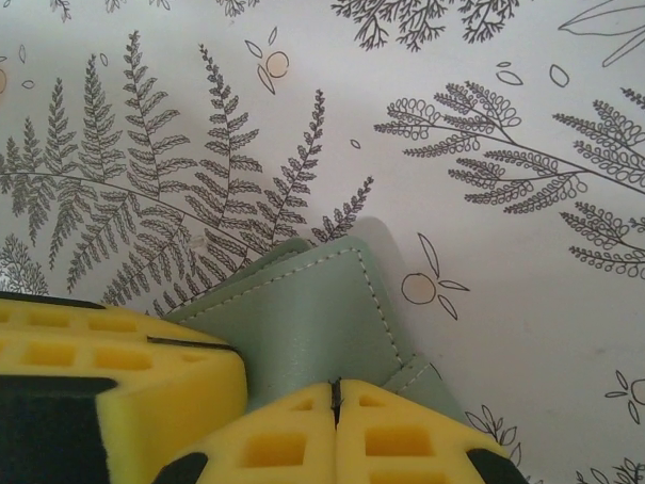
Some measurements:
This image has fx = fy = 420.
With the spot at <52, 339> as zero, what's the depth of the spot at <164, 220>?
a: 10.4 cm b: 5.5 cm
b
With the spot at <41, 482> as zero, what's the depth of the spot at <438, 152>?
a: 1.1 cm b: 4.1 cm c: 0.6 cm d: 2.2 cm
b
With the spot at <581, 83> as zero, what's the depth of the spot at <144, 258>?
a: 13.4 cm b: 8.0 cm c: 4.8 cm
c
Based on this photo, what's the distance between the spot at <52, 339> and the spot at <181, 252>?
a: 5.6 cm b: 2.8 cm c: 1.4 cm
a
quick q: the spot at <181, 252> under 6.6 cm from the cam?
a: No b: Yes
a
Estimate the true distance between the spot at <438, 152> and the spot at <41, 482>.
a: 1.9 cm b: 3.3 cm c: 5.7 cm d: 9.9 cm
d
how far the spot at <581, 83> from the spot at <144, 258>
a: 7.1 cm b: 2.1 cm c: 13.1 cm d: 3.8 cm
c
